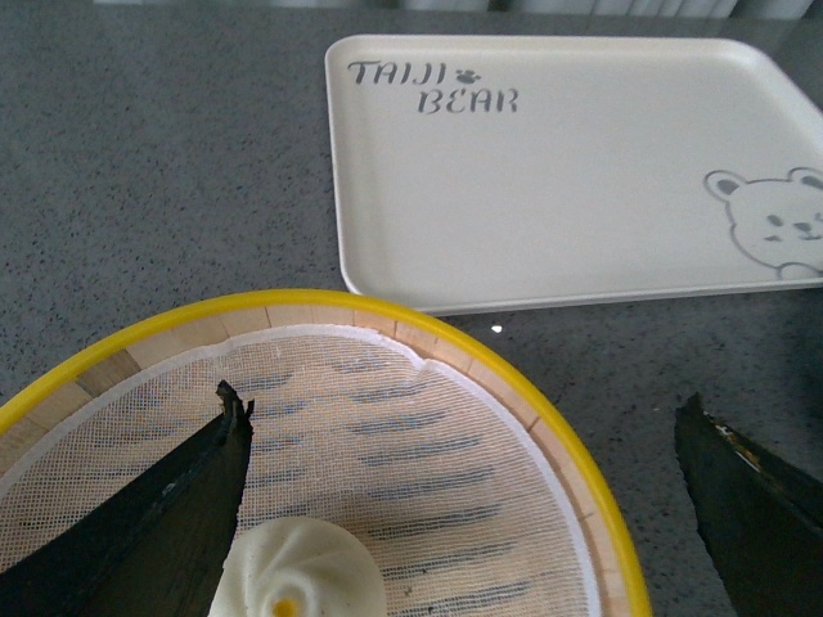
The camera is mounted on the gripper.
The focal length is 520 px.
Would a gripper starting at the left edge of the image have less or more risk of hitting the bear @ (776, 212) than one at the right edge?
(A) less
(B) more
A
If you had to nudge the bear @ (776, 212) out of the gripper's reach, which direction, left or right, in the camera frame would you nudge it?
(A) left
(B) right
B
